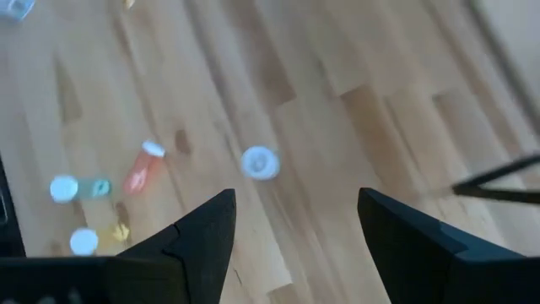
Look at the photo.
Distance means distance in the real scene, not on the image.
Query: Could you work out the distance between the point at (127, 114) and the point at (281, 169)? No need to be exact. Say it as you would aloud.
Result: Eight inches
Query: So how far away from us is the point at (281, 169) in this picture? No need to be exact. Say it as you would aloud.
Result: Thirteen inches
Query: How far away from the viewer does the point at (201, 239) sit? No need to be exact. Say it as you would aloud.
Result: Three inches
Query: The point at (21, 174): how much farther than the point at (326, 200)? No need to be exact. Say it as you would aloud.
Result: Two inches
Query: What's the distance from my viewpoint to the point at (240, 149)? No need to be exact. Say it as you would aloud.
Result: Thirteen inches
